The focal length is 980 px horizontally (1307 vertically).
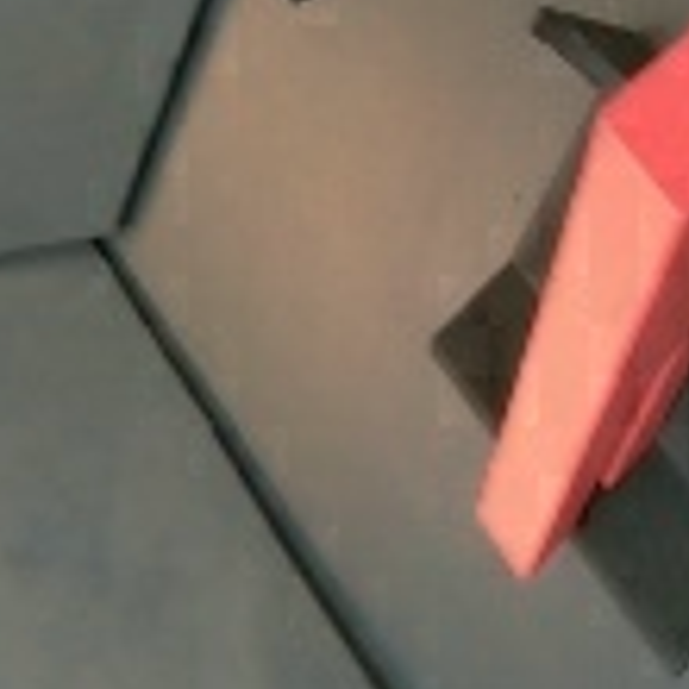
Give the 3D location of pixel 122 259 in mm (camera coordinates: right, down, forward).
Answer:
(-110, -32, 507)

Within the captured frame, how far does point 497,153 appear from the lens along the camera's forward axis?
365 mm

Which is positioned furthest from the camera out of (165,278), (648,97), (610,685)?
(165,278)

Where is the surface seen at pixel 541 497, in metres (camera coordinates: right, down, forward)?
(0.056, 0.033, 0.273)

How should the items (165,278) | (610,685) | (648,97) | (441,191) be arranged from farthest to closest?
1. (165,278)
2. (441,191)
3. (610,685)
4. (648,97)

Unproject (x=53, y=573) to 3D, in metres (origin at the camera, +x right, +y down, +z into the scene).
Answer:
(-0.127, 0.076, 0.451)

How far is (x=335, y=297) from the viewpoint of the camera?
420mm

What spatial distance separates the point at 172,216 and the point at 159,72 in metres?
0.052

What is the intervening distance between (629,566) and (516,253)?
0.096 m

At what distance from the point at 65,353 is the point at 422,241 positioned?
194 millimetres

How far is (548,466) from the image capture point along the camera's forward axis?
10.34 inches

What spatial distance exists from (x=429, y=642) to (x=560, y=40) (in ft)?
0.690

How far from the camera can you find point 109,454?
467 millimetres

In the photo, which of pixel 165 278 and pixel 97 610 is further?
pixel 165 278

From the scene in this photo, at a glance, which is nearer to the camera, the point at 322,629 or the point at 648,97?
the point at 648,97

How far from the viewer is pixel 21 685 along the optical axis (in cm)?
43.5

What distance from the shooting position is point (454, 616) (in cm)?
39.8

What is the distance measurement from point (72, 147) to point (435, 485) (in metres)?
0.213

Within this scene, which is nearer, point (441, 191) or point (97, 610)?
point (441, 191)

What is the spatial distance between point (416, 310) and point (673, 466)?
11.6cm

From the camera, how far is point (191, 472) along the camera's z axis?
1.506 feet

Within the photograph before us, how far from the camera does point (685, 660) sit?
301 millimetres

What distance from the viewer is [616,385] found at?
8.93 inches
